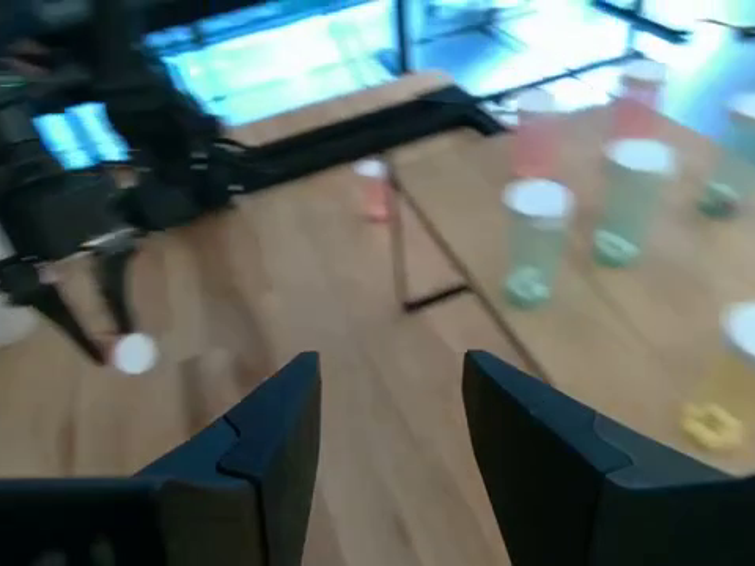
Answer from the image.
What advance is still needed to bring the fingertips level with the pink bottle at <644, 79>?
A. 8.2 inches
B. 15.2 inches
A.
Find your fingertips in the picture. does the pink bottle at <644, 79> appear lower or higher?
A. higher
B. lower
A.
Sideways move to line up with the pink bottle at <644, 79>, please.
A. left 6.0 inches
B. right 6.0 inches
B.
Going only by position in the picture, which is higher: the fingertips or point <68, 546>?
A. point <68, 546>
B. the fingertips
B.
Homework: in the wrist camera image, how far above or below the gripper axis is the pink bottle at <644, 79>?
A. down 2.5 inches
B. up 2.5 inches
B.
